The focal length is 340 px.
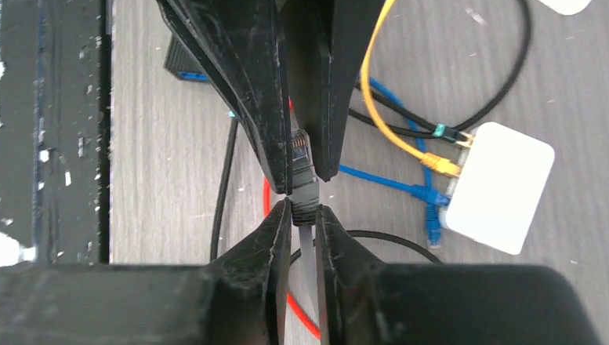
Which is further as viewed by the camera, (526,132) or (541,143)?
(526,132)

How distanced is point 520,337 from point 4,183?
1.431 ft

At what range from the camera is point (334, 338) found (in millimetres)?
62

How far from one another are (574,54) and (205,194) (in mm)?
389

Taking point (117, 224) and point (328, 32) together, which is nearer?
point (328, 32)

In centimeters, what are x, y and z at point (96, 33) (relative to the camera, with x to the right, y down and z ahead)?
(-21.6, -14.4, 35.2)

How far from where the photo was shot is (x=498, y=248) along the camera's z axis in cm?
28.9

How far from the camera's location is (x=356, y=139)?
0.328 metres

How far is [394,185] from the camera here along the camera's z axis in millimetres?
305

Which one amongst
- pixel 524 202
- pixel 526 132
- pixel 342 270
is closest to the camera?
pixel 342 270

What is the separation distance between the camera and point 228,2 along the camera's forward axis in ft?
0.214

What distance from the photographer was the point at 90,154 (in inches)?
13.27

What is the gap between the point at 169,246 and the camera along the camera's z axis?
32.4 cm

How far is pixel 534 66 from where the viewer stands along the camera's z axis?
0.329m

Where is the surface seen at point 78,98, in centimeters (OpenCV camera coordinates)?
(-22.8, -7.5, 34.4)

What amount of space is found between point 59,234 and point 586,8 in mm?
568

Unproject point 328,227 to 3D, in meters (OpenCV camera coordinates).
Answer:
(0.008, 0.018, 0.110)

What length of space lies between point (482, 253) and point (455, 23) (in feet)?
0.748

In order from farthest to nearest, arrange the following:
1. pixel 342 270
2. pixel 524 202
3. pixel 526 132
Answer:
pixel 526 132
pixel 524 202
pixel 342 270

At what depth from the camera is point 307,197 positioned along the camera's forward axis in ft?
0.447

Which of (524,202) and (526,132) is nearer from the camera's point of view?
(524,202)

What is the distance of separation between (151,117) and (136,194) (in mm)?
77

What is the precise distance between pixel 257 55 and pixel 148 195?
0.294 meters
